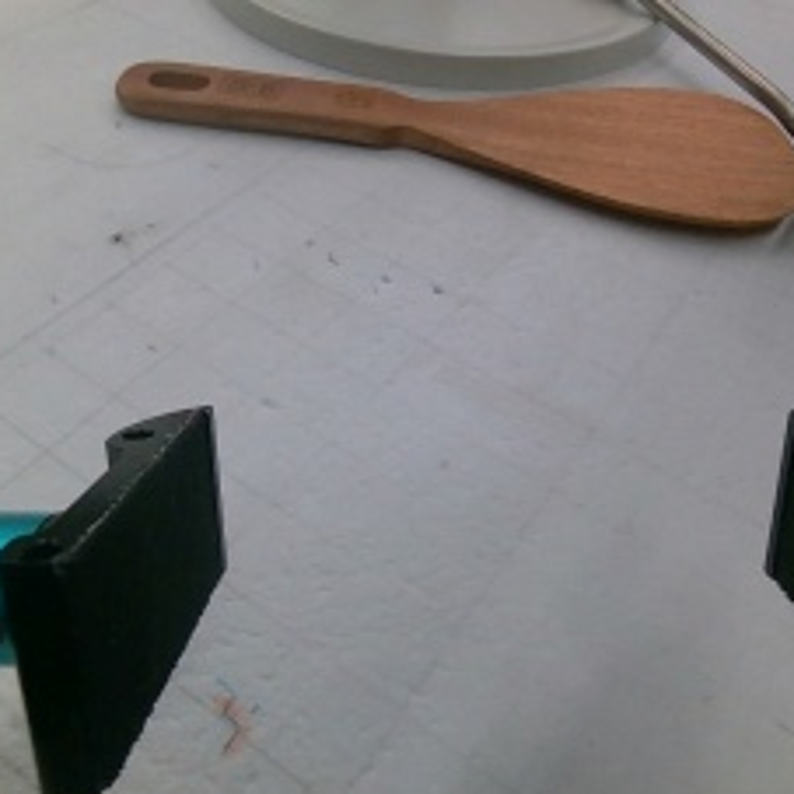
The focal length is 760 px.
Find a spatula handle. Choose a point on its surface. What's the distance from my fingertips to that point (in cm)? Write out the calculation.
Where the fingertips would meet: pixel (488, 469), depth ≈ 11.4 cm
Spatula handle: pixel (197, 96), depth ≈ 24.2 cm
Ahead = object depth − fingertip depth = 24.2 − 11.4 = 12.8 cm
Right of the fingertips ≈ -8.2 cm
Down from the fingertips ≈ -11.1 cm
Distance = √(ahead² + right² + down²) = √(12.8² + (-8.2)² + (-11.1)²) = 18.8 cm
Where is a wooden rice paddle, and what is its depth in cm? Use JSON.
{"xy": [673, 155], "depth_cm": 24.4}
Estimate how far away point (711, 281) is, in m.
0.218
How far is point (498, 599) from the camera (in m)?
0.152
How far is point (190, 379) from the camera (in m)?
0.181
